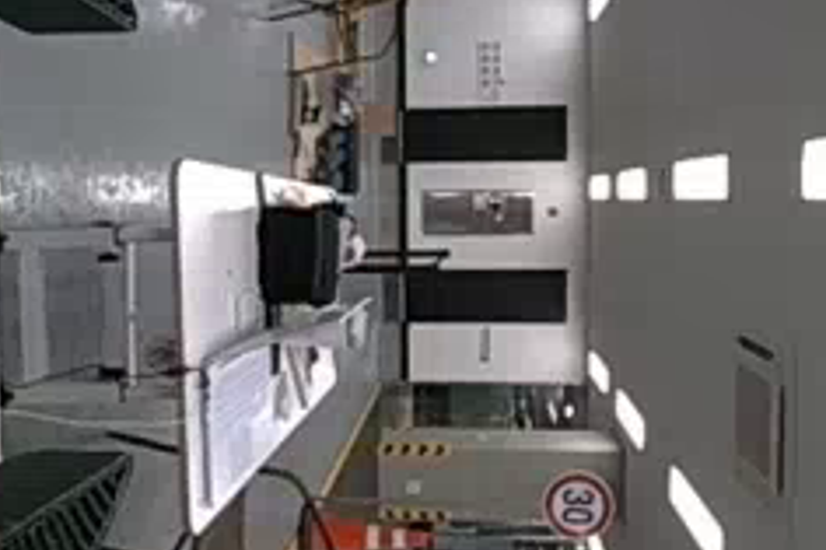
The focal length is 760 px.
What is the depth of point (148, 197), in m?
2.70
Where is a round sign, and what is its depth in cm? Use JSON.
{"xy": [575, 499], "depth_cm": 509.9}
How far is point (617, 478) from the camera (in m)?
7.68
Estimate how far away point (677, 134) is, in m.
5.61
